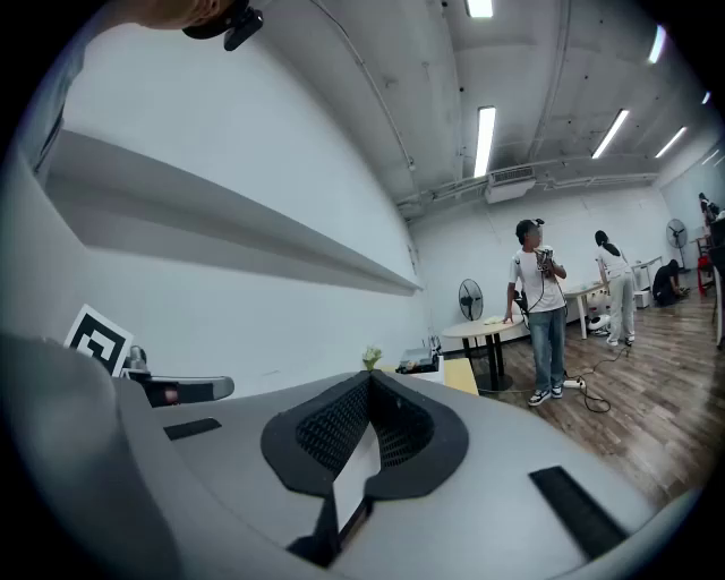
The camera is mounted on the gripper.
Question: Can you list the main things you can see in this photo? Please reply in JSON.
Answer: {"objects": ["gripper", "people", "round table", "standing fans", "ceiling lights", "black-and-white square marker", "cables", "wood-look floor", "white walls"]}

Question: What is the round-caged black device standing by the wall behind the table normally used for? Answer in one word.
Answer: Cooling

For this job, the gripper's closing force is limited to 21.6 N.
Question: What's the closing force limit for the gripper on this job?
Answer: 21.6 N

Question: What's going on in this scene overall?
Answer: A wide fisheye view looks past a grey and black gripper into a bright room with white walls and a wood-look floor. A person in a white T-shirt and jeans stands beside a round table holding some equipment, while others stand or sit farther back.

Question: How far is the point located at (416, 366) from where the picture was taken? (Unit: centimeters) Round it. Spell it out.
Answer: seventy-five centimetres

